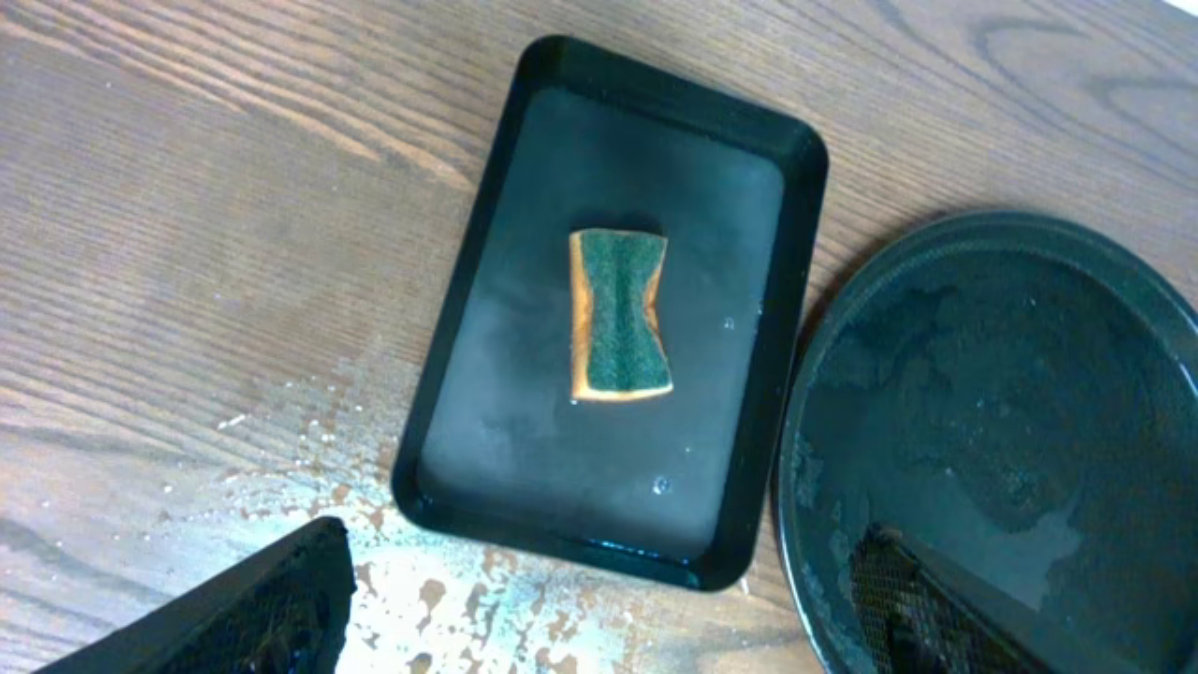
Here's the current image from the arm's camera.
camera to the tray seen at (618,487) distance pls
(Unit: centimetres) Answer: around 34.3cm
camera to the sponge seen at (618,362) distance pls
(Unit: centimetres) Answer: around 32.2cm
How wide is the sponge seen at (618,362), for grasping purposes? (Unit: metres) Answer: around 0.045m
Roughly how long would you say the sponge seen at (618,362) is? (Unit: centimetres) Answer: around 9.2cm
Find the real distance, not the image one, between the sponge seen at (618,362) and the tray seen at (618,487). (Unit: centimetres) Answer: around 7.5cm
